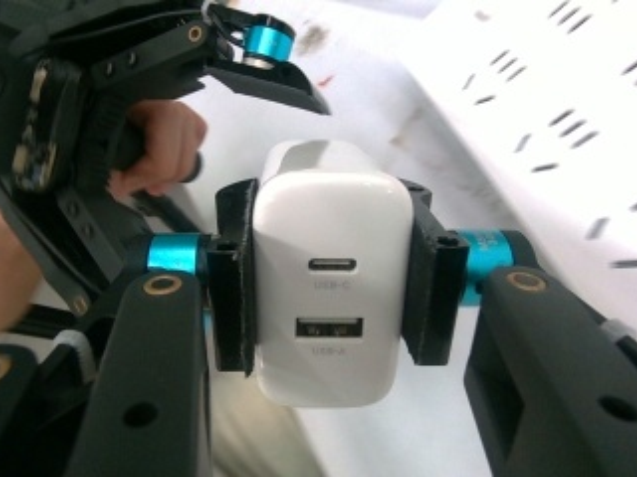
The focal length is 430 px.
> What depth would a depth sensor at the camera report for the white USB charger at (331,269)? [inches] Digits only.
3.8
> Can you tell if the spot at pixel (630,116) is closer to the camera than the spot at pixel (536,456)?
No.
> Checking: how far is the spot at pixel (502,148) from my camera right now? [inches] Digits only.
6.5
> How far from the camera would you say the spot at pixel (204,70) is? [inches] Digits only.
6.2
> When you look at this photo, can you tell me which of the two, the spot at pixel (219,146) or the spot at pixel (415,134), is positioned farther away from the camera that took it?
spot at pixel (219,146)
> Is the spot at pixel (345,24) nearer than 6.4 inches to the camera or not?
No.
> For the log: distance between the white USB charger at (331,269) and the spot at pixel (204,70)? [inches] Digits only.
4.1
